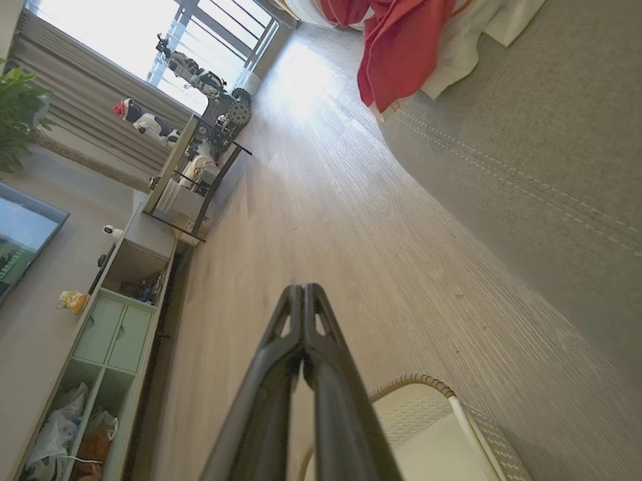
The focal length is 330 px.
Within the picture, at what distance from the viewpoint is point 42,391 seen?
154.3cm

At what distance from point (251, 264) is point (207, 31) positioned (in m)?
3.114

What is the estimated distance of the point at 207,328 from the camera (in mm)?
1583

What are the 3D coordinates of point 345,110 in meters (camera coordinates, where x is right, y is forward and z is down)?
(0.098, 1.370, -0.535)

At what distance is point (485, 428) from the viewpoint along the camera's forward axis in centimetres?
41.4

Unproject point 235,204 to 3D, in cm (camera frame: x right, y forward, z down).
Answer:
(-57.2, 216.2, -23.5)

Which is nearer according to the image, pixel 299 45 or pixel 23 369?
pixel 23 369

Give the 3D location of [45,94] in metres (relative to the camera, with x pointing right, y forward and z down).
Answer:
(-2.482, 2.776, -1.321)

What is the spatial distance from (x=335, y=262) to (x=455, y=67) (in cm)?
67.7

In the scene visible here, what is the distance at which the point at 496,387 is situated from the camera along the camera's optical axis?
1.624 ft

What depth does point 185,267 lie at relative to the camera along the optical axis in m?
2.566

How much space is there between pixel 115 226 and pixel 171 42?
1994 millimetres

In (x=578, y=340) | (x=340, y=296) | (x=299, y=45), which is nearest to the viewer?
(x=578, y=340)

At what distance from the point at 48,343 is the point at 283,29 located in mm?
3345

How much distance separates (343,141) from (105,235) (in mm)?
2176

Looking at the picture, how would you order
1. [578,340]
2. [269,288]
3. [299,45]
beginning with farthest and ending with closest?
[299,45], [269,288], [578,340]

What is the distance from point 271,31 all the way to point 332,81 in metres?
2.304

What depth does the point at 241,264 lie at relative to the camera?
1.590 metres

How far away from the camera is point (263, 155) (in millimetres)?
2120

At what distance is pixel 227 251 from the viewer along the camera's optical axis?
1.867 metres

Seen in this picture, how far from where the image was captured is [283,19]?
10.358 ft

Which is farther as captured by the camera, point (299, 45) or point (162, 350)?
point (299, 45)

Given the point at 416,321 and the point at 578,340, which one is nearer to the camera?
the point at 578,340
